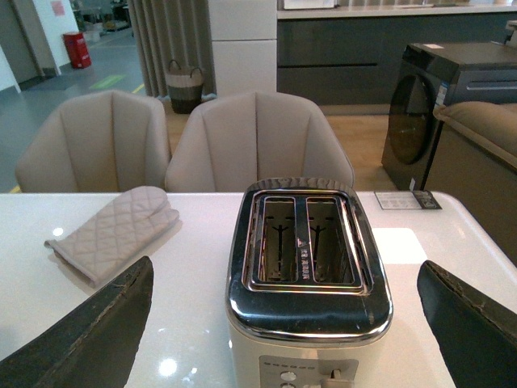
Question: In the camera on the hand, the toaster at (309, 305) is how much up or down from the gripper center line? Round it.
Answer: 15 centimeters down.

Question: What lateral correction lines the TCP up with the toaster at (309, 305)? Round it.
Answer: 4 centimeters right.

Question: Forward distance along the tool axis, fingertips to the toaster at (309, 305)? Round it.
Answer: Roughly 12 centimeters.

